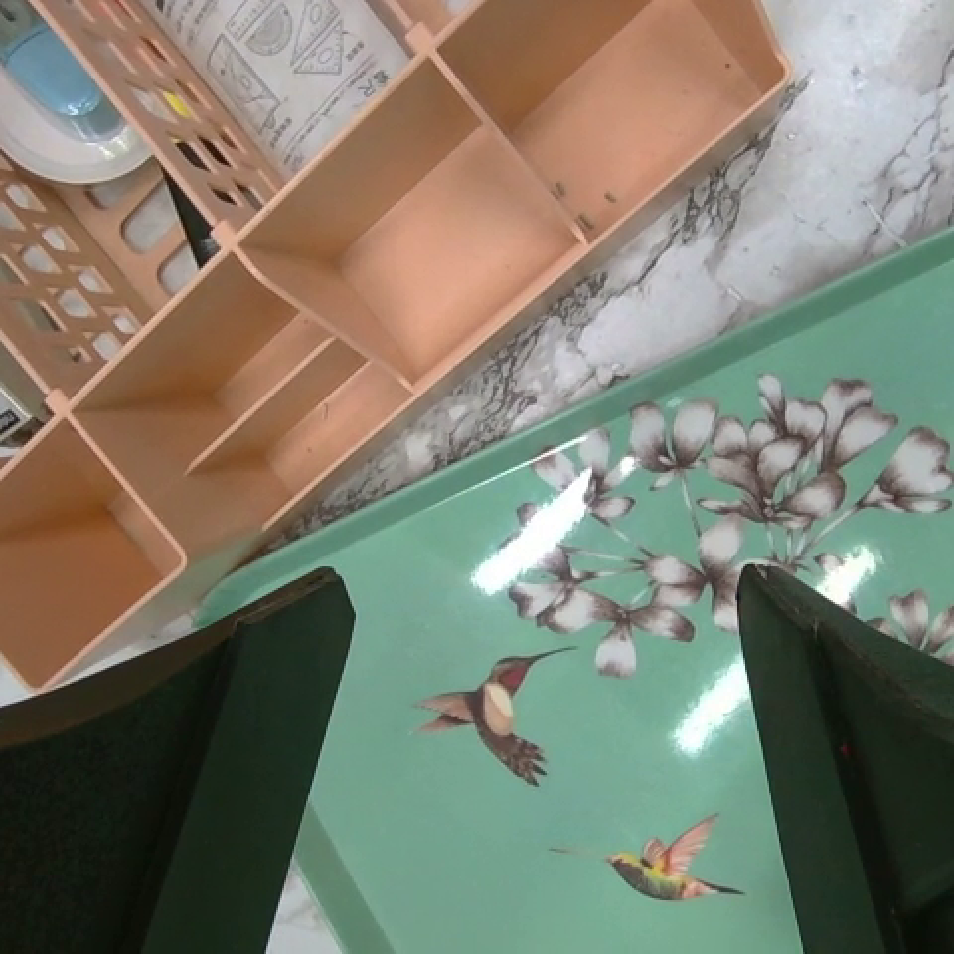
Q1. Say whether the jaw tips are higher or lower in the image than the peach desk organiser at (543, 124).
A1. lower

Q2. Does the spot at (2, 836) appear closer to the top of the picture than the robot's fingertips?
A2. no

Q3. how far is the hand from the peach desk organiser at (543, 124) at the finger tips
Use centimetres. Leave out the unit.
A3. 21.0

